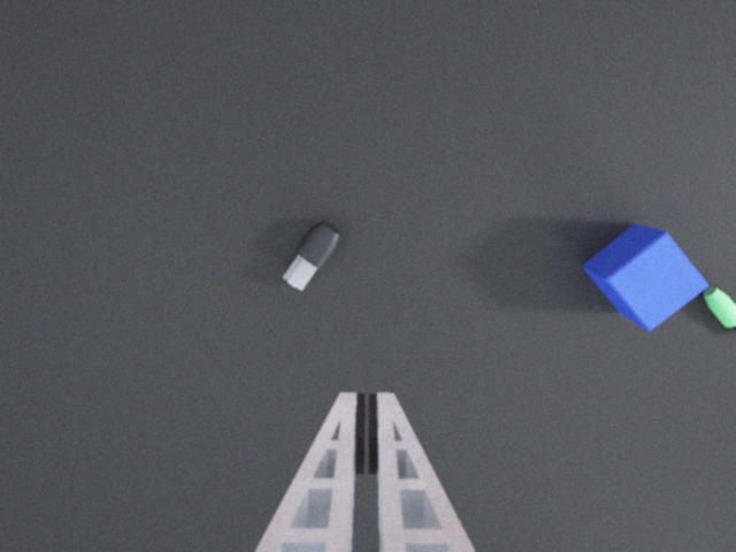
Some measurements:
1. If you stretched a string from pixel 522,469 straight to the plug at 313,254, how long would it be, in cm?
around 16.6cm
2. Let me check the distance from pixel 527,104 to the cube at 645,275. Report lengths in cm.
around 9.7cm
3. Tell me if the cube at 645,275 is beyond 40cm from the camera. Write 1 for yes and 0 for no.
0
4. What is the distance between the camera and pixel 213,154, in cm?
around 27.7cm
